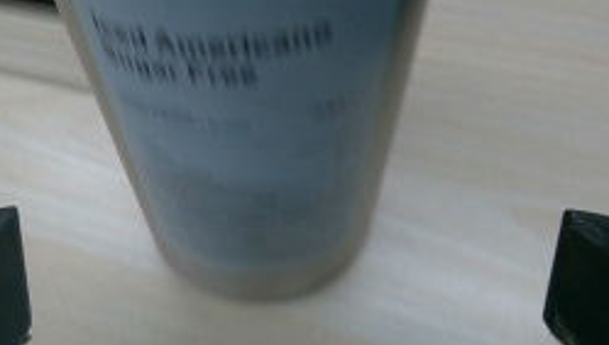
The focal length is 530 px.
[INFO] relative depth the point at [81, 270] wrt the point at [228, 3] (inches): 4
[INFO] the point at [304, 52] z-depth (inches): 4
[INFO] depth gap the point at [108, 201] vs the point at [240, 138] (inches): 3
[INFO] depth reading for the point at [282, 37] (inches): 4
